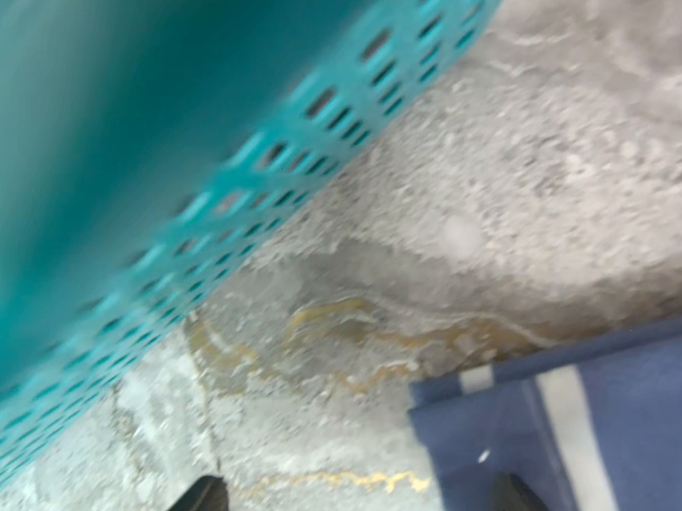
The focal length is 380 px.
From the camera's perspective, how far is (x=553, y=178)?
103mm

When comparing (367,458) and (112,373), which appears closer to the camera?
(367,458)

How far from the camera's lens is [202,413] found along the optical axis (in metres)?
0.145

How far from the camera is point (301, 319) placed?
130 millimetres

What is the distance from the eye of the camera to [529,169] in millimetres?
105

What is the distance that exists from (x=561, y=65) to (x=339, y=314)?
92 mm

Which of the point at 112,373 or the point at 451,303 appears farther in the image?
the point at 112,373

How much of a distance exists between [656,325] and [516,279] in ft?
0.111

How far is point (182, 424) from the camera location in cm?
14.8

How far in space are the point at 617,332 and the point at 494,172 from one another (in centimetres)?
5.1

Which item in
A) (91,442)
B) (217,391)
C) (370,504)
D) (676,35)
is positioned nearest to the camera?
(676,35)

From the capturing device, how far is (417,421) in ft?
0.341

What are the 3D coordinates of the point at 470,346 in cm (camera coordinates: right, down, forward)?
(3.9, 2.5, 11.0)

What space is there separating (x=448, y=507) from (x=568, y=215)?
8.1 centimetres

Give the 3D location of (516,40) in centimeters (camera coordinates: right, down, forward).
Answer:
(4.9, -5.6, 10.6)

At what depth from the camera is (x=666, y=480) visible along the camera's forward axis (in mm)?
84

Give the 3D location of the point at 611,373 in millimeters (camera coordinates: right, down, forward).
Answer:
(65, 27, 86)

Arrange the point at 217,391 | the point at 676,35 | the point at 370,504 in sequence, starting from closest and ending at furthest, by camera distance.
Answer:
the point at 676,35, the point at 370,504, the point at 217,391

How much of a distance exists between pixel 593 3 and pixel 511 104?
3.0 centimetres

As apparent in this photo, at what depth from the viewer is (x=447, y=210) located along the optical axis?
113 mm

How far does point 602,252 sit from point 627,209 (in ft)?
0.039

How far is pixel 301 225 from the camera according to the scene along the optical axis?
5.11 inches
